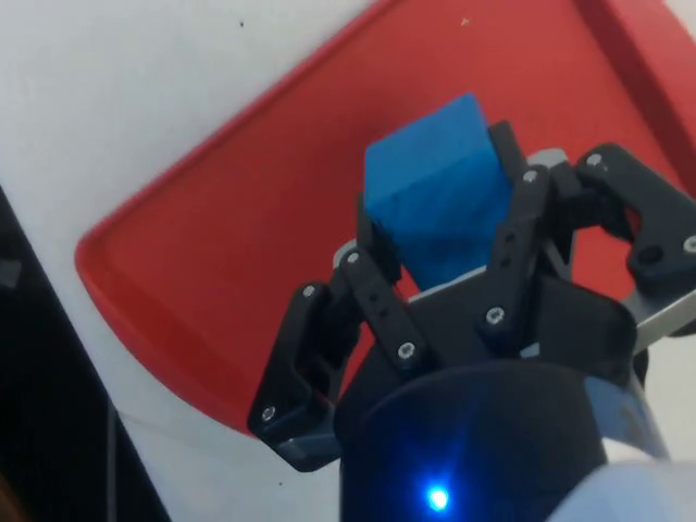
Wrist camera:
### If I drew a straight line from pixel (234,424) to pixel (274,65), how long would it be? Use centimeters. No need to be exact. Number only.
27

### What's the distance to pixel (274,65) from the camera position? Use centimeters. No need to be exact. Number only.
36

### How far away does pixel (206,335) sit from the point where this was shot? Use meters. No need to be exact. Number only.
0.48

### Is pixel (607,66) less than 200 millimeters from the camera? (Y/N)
N.

